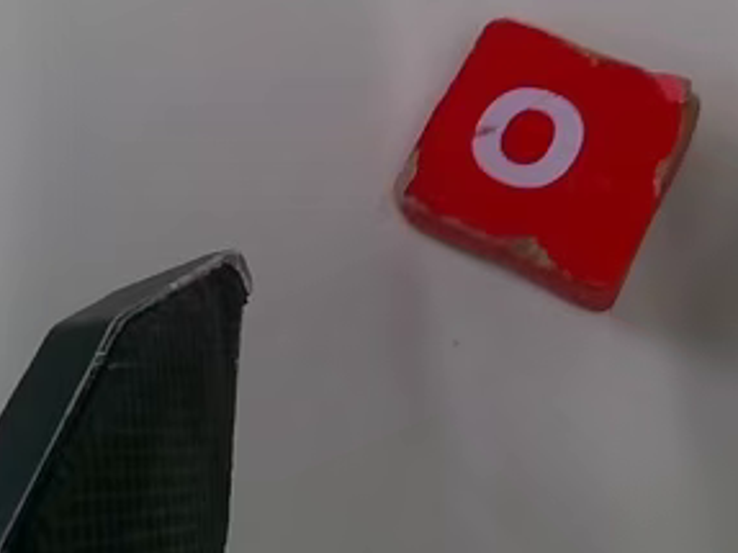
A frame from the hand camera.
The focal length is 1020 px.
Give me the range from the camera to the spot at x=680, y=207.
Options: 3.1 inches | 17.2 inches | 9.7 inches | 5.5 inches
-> 5.5 inches
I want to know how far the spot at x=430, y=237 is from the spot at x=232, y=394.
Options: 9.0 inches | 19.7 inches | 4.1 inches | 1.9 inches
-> 1.9 inches
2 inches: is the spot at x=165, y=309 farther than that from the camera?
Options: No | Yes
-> Yes
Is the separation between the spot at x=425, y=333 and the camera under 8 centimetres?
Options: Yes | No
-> No
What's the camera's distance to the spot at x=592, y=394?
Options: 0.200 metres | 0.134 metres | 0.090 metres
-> 0.134 metres
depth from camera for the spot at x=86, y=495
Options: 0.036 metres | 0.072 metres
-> 0.072 metres
